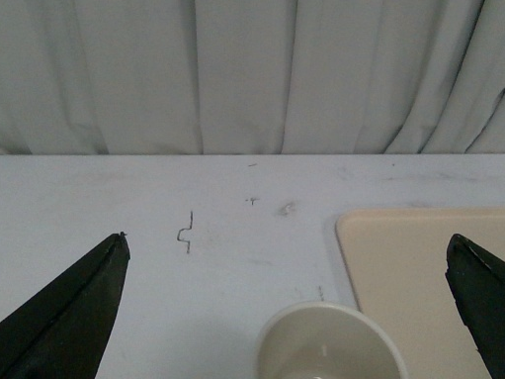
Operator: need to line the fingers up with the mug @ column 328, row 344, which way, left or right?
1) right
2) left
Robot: 1
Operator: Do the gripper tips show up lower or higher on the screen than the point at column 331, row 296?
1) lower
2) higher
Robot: 2
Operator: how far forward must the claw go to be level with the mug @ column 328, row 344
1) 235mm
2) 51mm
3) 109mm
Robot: 3
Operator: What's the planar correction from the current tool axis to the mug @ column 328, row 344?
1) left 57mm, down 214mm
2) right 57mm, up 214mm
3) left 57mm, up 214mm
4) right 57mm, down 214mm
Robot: 4
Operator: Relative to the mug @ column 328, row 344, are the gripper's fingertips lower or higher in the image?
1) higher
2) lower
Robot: 1
